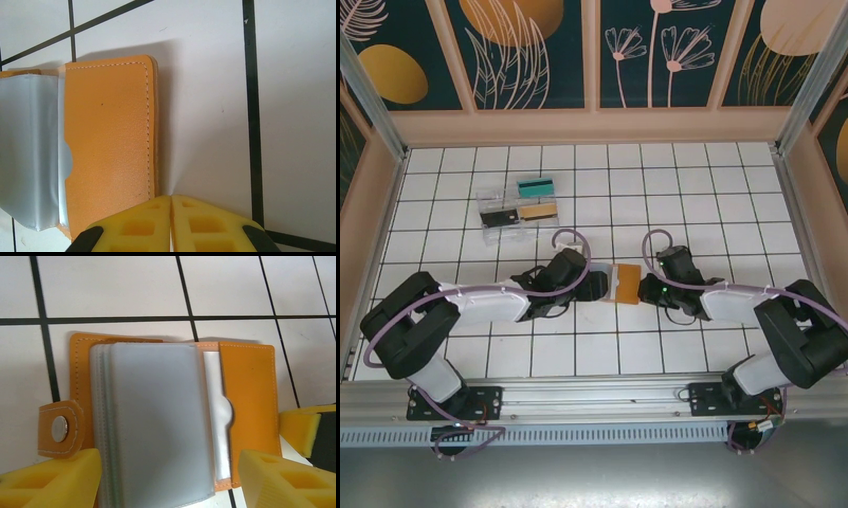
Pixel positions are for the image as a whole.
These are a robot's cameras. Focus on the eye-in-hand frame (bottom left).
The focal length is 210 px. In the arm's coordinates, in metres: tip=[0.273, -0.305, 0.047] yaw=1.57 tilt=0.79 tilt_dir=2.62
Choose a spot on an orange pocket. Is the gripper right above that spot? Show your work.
Orange pocket: at (252, 408)
Spot straight below the gripper: (149, 452)
Gap right in the image ≈ 0.082 m
Gap up in the image ≈ 0.027 m
Image right, in the arm's axes = (cos(yaw), sin(yaw)) = (cos(1.57), sin(1.57)) = (0.001, 1.000)
Image up, in the arm's axes = (-sin(yaw), cos(yaw)) = (-1.000, 0.001)
Move = gap right × image right + gap up × image up = 0.082 × (0.001, 1.000) + 0.027 × (-1.000, 0.001) = (-0.027, 0.082) m
Goal = tip + move = (0.273, -0.305) + (-0.027, 0.082) = (0.246, -0.223) m
Length of the move = √((-0.027)² + 0.082²) = 0.086 m
Lined up (within 0.02 m)? 0.086 ≥ 0.02, so no
